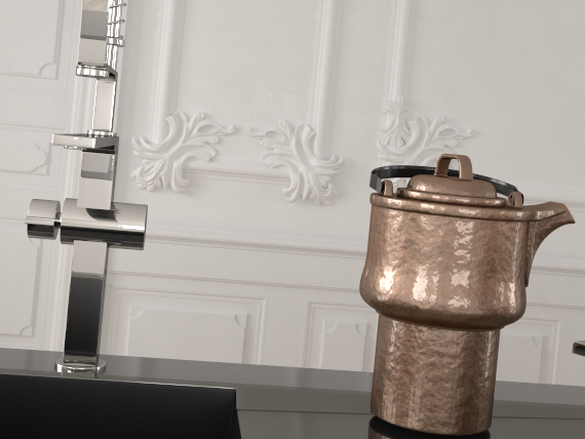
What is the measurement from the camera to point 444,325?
2.96 feet

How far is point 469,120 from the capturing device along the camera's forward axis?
349 centimetres

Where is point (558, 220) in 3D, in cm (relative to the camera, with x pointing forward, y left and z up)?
(96, -28, 0)

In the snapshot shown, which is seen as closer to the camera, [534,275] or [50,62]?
[534,275]

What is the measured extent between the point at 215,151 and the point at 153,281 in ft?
1.76

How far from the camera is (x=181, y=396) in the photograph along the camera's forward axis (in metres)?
1.00

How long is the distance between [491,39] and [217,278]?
1.40 metres

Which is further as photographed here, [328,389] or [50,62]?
[50,62]

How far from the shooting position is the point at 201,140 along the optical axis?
133 inches

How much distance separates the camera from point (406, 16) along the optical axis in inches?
134

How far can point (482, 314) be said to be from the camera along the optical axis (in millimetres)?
891

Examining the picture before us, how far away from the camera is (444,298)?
2.91ft

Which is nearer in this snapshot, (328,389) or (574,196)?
(328,389)

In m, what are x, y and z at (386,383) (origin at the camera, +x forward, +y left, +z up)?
(0.95, -0.10, -0.17)

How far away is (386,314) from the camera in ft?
3.07

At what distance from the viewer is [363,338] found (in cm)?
351

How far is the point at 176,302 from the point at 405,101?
116 centimetres

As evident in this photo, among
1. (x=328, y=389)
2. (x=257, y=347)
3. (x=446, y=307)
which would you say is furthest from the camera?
(x=257, y=347)

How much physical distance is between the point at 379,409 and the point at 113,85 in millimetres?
456

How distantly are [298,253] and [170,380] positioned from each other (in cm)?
245

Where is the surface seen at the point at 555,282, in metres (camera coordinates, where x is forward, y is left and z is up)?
(3.57, -1.03, -0.24)

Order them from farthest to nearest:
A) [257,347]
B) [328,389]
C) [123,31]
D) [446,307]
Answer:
[257,347], [123,31], [328,389], [446,307]

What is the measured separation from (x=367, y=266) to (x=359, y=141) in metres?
2.53
